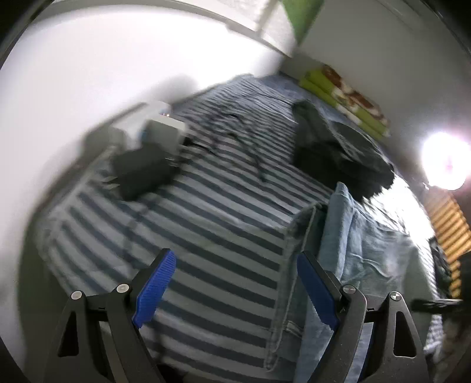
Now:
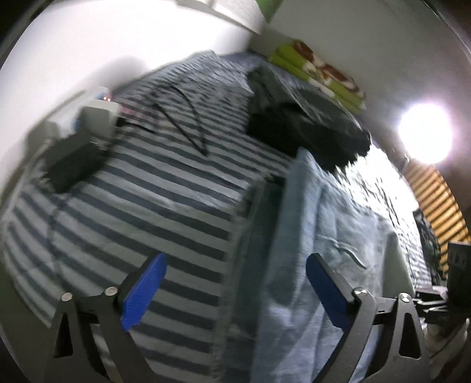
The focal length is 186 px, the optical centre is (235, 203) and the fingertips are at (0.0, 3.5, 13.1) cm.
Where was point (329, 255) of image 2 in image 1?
[356, 269]
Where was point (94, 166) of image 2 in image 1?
[162, 180]
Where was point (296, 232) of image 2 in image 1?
[335, 251]
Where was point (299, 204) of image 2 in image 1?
[337, 228]
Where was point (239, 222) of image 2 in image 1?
[290, 240]
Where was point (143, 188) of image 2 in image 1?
[214, 207]
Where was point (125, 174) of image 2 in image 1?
[197, 192]
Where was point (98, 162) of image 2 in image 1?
[166, 177]
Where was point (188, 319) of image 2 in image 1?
[251, 319]
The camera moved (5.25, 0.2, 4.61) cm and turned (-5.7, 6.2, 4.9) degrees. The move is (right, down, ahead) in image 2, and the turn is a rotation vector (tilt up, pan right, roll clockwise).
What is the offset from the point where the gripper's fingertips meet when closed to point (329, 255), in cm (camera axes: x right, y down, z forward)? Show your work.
In image 1: (356, 269)
Lens distortion: too large to triangulate
Depth ≈ 19.3 cm
Right of the camera ≈ 11.2 cm
Down from the camera ≈ 6.2 cm
Offset = (right, down, depth) - fingertips = (11.2, 6.2, 19.3) - (0.0, 3.5, 13.1) = (11.2, 2.7, 6.2) cm
Would the fingertips close on that exact spot? no
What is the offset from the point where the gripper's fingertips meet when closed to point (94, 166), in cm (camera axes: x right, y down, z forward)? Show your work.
In image 1: (162, 180)
Lens distortion: too large to triangulate
Depth ≈ 17.2 cm
Right of the camera ≈ -17.2 cm
Down from the camera ≈ -4.4 cm
Offset = (right, down, depth) - fingertips = (-17.2, -4.4, 17.2) - (0.0, 3.5, 13.1) = (-17.2, -7.9, 4.1) cm
Would the fingertips close on that exact spot? no
